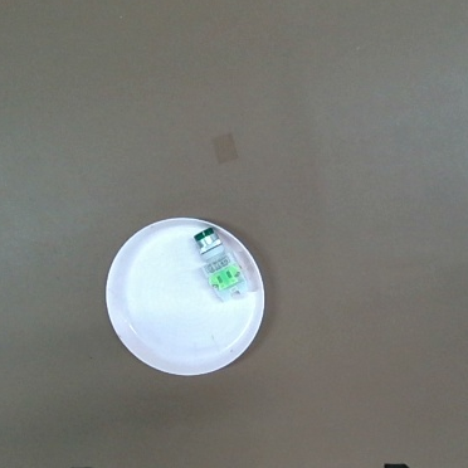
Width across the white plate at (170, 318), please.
Around 183 mm
